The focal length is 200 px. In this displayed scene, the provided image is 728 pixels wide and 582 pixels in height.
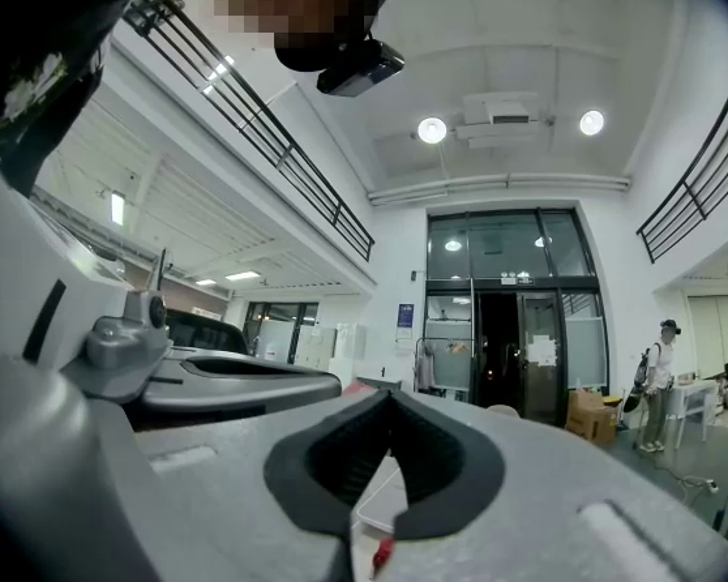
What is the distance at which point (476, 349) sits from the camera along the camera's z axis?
10.175 ft

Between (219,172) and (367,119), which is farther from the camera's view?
(367,119)

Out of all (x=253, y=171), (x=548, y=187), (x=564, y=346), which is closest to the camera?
(x=253, y=171)

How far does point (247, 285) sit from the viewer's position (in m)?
5.248

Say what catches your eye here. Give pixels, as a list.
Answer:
- red cap [380, 557]
- white box [376, 495]

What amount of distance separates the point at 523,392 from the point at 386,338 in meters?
2.678

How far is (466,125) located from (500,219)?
2125 mm

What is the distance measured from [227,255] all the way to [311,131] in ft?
9.228

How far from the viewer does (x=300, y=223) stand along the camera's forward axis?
7.767 feet

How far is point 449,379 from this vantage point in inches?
123.52

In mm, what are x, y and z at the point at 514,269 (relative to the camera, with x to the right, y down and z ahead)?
(2955, -444, 3218)

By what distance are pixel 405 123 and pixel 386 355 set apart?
4848 millimetres

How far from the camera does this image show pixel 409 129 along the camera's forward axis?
11.734 ft

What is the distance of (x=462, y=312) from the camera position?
11.272 ft

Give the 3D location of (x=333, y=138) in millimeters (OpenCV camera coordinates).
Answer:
(-675, -3000, 3370)

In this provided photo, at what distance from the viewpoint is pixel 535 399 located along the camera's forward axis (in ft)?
7.675

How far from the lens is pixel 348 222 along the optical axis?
3616mm

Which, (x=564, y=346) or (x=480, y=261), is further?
(x=480, y=261)
